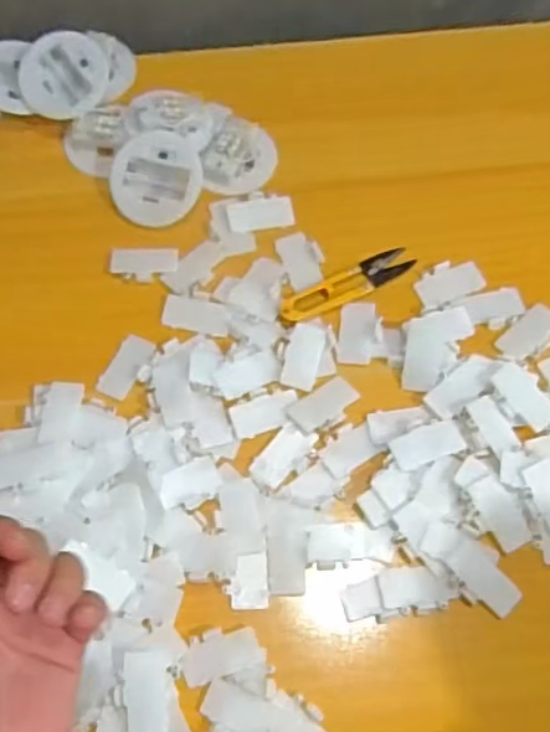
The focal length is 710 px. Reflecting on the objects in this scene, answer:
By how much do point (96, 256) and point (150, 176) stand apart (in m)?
0.073

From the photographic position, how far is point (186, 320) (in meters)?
0.507

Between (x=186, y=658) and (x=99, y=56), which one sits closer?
(x=186, y=658)

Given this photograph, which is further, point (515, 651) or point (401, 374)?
point (401, 374)

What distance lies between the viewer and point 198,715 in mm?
383

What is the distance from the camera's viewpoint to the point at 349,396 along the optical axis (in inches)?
19.12

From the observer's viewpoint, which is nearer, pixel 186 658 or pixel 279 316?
pixel 186 658

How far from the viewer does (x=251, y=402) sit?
0.479m

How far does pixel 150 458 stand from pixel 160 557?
6.5 centimetres

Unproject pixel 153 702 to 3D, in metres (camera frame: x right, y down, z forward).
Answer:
(-0.070, 0.194, 0.379)

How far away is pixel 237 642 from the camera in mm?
406

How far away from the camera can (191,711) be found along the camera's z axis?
38.3 cm

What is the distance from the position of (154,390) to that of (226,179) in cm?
17.9

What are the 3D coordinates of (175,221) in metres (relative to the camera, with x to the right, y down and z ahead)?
(-0.074, -0.102, 0.543)

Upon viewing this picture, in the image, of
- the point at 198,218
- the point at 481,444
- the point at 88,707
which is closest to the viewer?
the point at 88,707

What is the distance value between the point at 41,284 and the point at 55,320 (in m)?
0.032

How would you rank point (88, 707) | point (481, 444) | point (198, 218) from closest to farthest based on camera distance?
point (88, 707) → point (481, 444) → point (198, 218)

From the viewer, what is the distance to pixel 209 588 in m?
0.418

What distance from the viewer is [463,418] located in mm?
474

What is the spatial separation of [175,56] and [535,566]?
48.2cm

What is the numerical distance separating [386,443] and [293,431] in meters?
0.061

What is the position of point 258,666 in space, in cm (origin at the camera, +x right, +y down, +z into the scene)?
(-0.9, 18.0, 40.0)

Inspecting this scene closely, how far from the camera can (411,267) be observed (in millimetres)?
540
